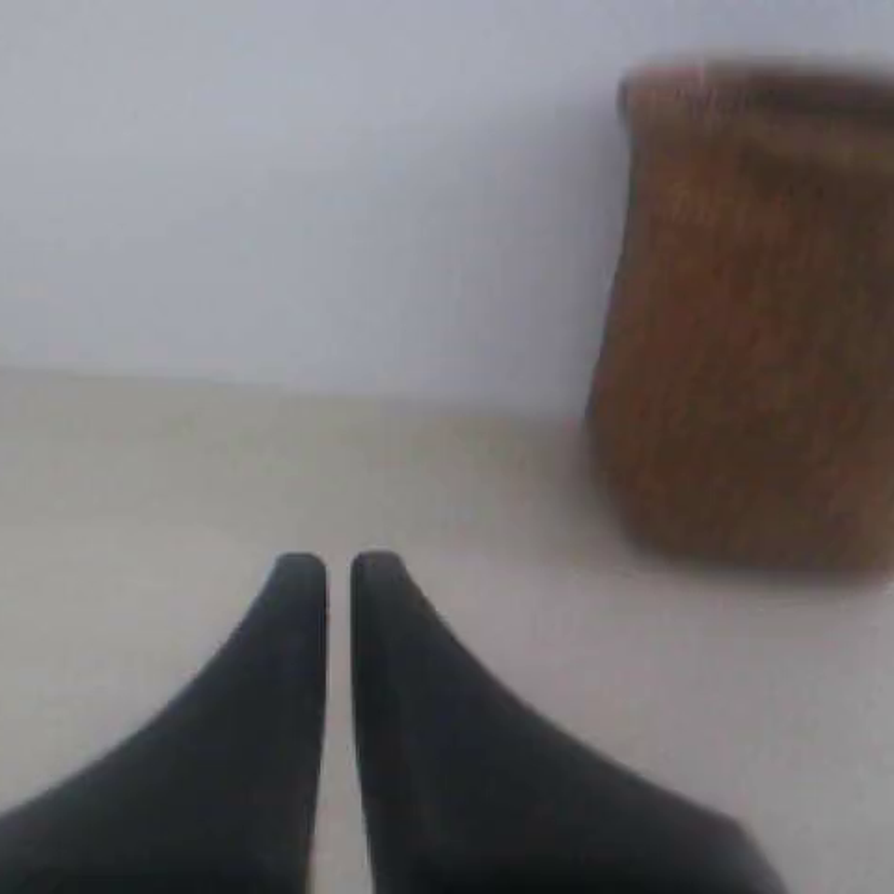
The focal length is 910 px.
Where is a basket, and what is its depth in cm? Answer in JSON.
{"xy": [766, 405], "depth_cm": 48.4}
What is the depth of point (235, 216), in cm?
64.7
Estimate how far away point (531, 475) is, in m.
0.603
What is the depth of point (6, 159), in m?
0.631
